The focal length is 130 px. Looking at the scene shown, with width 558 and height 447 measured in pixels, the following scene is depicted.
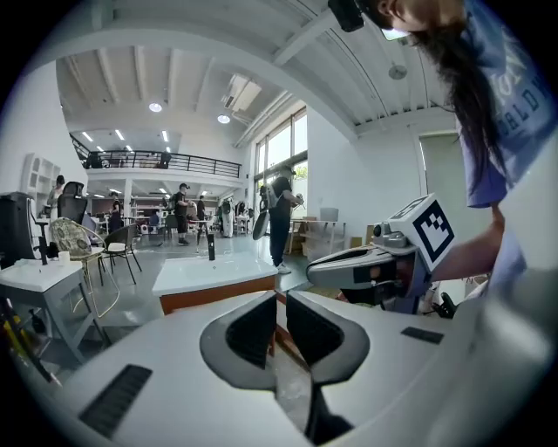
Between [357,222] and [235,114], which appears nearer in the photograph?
[357,222]

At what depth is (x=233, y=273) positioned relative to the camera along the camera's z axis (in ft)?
2.125

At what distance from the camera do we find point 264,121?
14.609 ft

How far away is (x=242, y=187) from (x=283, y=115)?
3.675 meters

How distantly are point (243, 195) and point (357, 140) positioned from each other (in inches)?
206.04

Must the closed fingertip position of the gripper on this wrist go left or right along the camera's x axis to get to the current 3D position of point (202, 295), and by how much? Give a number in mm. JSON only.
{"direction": "left", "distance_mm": 352}

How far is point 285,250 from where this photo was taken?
112.15 inches

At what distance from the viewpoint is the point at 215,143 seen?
553.2cm

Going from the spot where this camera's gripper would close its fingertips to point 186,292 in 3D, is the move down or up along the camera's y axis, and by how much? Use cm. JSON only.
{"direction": "down", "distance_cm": 22.7}

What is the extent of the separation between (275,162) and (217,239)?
3461 mm

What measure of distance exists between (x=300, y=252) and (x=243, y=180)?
490.0cm

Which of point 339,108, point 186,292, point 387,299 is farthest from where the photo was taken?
point 339,108

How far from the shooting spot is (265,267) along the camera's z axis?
29.32 inches

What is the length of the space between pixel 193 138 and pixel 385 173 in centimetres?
739.2

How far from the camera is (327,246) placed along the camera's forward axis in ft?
7.940

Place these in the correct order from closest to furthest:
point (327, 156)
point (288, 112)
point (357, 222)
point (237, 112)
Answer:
point (357, 222) < point (327, 156) < point (288, 112) < point (237, 112)

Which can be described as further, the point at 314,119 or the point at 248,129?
the point at 248,129

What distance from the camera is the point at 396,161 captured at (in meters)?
1.652

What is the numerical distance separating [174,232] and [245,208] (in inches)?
114.77

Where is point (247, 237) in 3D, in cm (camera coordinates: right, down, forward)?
(-123.1, 44.0, 464.2)

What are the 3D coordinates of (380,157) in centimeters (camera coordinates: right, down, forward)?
(173.9, -119.7, 184.6)

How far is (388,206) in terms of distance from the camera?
1.846 m

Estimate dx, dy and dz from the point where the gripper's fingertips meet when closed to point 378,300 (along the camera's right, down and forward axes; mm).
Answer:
(130, 53, 37)

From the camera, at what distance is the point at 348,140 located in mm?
2184

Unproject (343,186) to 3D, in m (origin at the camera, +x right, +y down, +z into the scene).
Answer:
(1.263, -0.796, 2.468)

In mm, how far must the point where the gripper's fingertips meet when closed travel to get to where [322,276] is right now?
56
